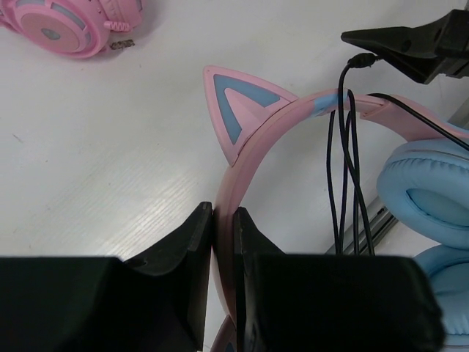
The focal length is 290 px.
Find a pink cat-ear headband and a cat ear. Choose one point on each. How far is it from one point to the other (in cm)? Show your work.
Pink cat-ear headband: at (253, 111), depth ≈ 14.7 cm
Cat ear: at (242, 99), depth ≈ 14.7 cm
Gap in the image plane ≈ 0.9 cm
Depth gap = 14.7 − 14.7 = 0.0 cm
Distance = √(gap in the image plane² + depth gap²) = √(0.9² + 0.0²) = 0.9 cm
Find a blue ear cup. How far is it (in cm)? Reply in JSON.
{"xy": [422, 187], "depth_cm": 17.5}
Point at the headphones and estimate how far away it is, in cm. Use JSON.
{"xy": [72, 28], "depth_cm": 29.4}
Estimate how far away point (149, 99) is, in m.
0.37
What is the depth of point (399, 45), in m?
0.20
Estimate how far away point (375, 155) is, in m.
0.41
